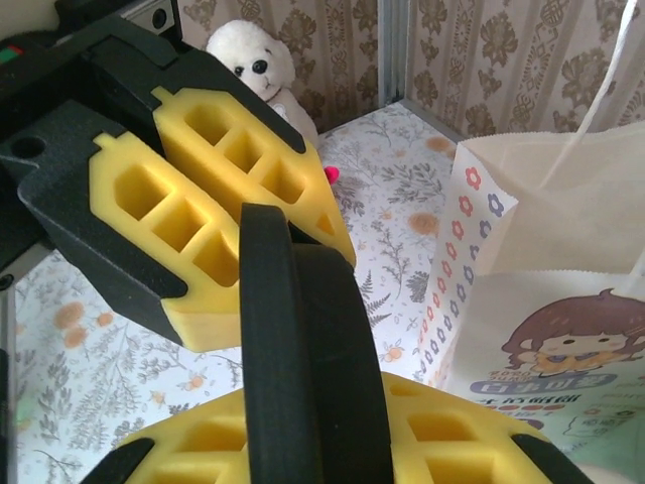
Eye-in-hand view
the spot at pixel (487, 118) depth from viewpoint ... 24.8 in
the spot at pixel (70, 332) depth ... 19.8 in
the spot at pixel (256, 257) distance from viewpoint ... 2.6 in
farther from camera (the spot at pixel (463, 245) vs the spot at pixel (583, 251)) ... the spot at pixel (583, 251)
